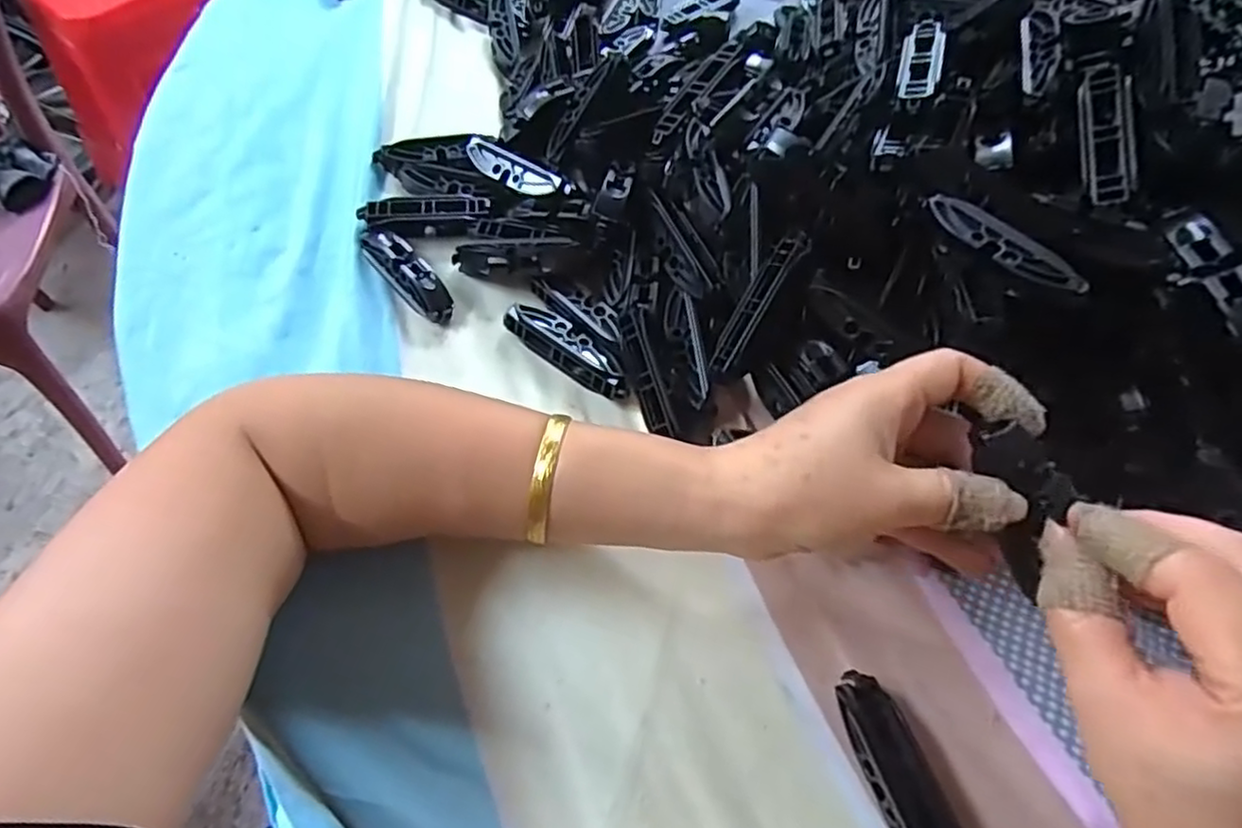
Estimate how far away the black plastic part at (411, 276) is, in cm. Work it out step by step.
Endpoints: (364, 228), (450, 321)
True size ≈ 7.3 cm
Size in the image = sqrt((450 - 364)^2 + (321 - 228)^2) = 127 px
Focal length ≈ 690 px
Distance from the camera = focal length * true size / size in the image = 690 * 7.3 / 127 = 39.7 cm
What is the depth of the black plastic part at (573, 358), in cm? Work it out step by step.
Endpoints: (509, 308), (628, 392)
True size ≈ 7.9 cm
Size in the image = sqrt((628 - 509)^2 + (392 - 308)^2) = 146 px
Distance from the camera = focal length * true size / size in the image = 690 * 7.9 / 146 = 37.3 cm
